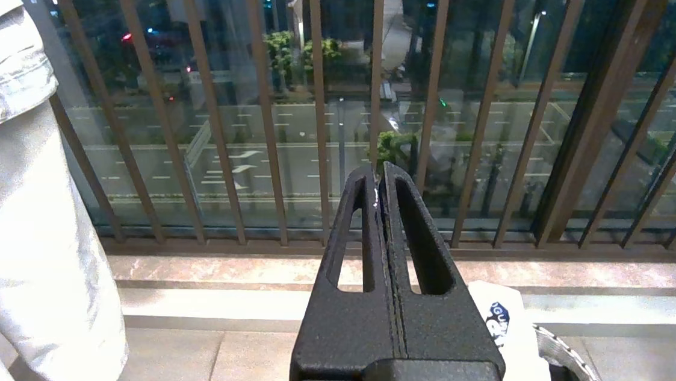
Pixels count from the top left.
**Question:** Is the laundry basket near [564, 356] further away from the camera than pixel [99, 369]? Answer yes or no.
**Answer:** Yes

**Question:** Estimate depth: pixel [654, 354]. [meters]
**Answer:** 1.216 m

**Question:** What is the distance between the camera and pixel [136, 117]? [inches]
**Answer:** 38.0 in

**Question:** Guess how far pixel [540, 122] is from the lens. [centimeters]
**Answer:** 92.0 cm

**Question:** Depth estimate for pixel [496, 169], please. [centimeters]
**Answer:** 103.4 cm

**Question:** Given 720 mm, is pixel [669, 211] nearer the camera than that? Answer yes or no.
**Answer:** No

